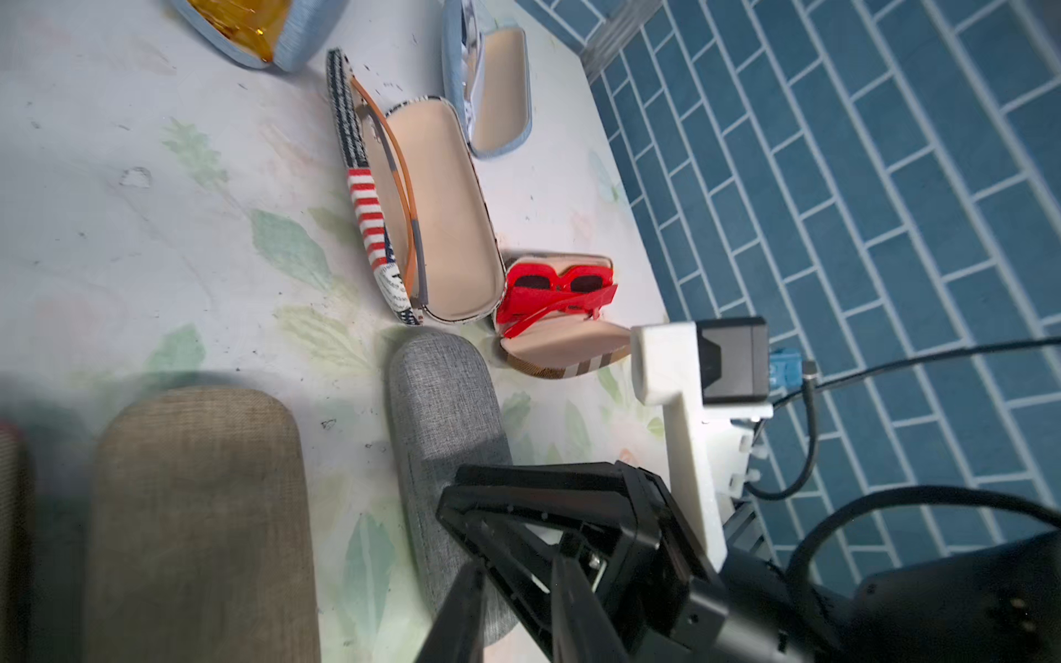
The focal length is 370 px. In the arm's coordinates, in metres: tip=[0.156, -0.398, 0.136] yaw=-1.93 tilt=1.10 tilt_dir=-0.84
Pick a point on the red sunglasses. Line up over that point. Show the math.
Red sunglasses: pixel (553, 283)
Where the gripper would land: (340, 553)
Gap right in the image ~ 0.119 m
Gap up in the image ~ 0.183 m
Image right, in the arm's axes = (cos(yaw), sin(yaw)) = (cos(-1.93), sin(-1.93)) = (-0.352, -0.936)
Image up, in the arm's axes = (-sin(yaw), cos(yaw)) = (0.936, -0.352)
Move = gap right * image right + gap up * image up = 0.119 * (-0.352, -0.936) + 0.183 * (0.936, -0.352) = (0.129, -0.176) m
Target = tip + move = (0.156, -0.398) + (0.129, -0.176) = (0.285, -0.574) m
Length of the move = sqrt(0.129**2 + (-0.176)**2) = 0.218 m
Lined up before moving (within 0.02 m)? 0.218 >= 0.02, so no
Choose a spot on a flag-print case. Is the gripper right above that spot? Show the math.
Flag-print case: pixel (435, 229)
Where the gripper would land: (340, 553)
Gap right in the image ~ 0.017 m
Gap up in the image ~ 0.184 m
Image right, in the arm's axes = (cos(yaw), sin(yaw)) = (cos(-1.93), sin(-1.93)) = (-0.352, -0.936)
Image up, in the arm's axes = (-sin(yaw), cos(yaw)) = (0.936, -0.352)
Move = gap right * image right + gap up * image up = 0.017 * (-0.352, -0.936) + 0.184 * (0.936, -0.352) = (0.166, -0.081) m
Target = tip + move = (0.156, -0.398) + (0.166, -0.081) = (0.322, -0.479) m
Length of the move = sqrt(0.166**2 + (-0.081)**2) = 0.185 m
Lined up (within 0.02 m)? 0.185 >= 0.02, so no
